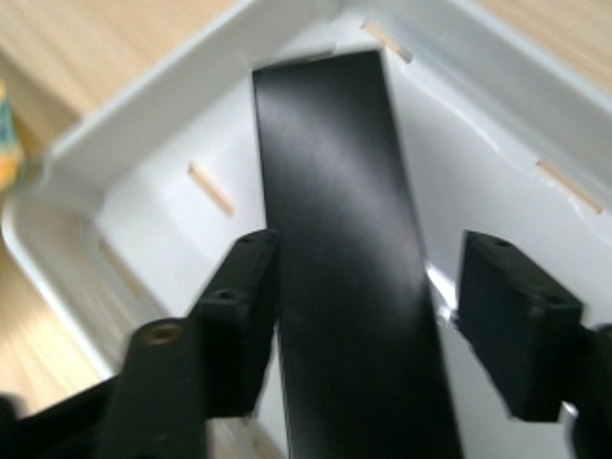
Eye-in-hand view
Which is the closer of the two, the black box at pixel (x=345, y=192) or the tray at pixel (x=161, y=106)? The black box is closest.
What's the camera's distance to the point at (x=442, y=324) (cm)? It's 17.3 centimetres away.
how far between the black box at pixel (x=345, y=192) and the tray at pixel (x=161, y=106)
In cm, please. About 10.4 centimetres, straight-line.
